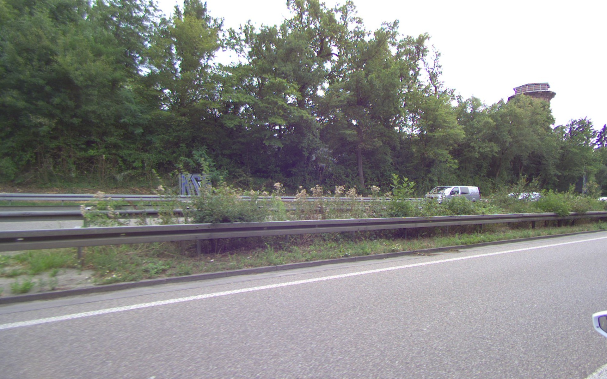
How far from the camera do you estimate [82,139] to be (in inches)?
805

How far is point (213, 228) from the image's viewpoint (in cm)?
613

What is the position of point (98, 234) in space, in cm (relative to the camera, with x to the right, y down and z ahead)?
(-342, 67, 515)

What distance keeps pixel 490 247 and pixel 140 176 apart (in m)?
21.0

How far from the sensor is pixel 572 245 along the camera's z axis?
9124 millimetres

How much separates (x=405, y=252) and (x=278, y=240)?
3051 millimetres

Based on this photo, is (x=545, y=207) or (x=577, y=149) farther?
(x=577, y=149)

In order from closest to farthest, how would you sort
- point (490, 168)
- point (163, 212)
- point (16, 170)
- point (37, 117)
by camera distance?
point (163, 212)
point (37, 117)
point (16, 170)
point (490, 168)

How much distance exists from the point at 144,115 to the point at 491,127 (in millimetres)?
44454

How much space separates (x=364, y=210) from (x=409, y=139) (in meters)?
27.5

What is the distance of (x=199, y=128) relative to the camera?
24464 mm

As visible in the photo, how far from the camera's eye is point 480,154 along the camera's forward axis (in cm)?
4290

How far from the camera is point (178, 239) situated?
6.77 meters

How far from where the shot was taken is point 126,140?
2063 centimetres

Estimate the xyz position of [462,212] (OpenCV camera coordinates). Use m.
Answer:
(5.25, 0.65, 10.39)

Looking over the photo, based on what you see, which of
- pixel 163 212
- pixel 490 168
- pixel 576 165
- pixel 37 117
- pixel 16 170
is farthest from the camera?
pixel 576 165

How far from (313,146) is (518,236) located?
1852cm

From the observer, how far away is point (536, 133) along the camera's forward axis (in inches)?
1871

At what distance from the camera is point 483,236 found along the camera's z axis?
10.1 m

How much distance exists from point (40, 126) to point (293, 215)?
57.6ft

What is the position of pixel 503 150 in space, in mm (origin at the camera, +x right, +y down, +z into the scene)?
(29029, -5784, 45738)

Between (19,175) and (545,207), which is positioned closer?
(545,207)

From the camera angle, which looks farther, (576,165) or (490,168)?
(576,165)
